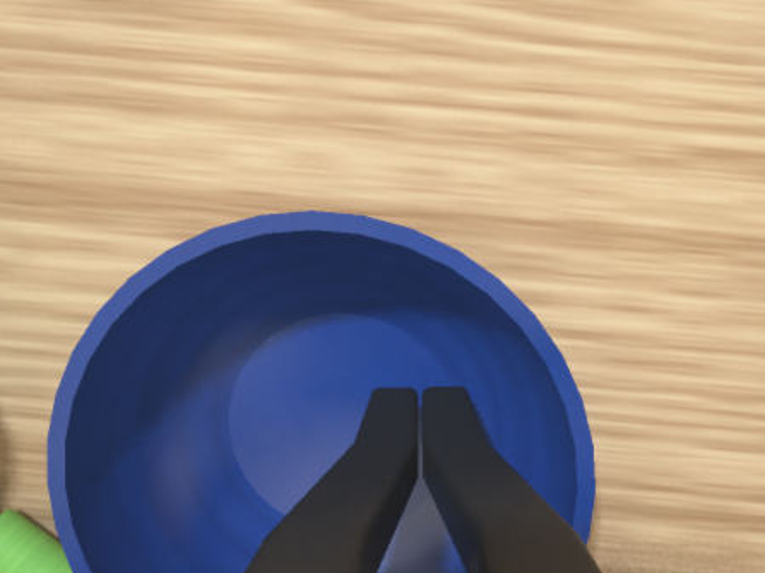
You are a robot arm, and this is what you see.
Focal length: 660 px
(1) What horizontal-and-vertical displacement aligns the gripper with the plug @ <17, 553>? Answer in cm. Digits only. Use signs: + is right and down.
Solution: -8.4, 3.4
(2) how far sideways is the bowl @ <283, 394> from the tool tip
Answer in cm. Digits only. Use signs: + is right.
Solution: -2.8
(3) For alignment with point <2, 144>, how should the TCP move sideways and vertically in the tool frame? Answer in cm. Digits only. Use signs: + is right and down.
Solution: -8.5, -4.7
(4) What's the remaining forward stroke to the bowl @ <283, 394>? Answer in cm. Digits only.
Solution: 1.0
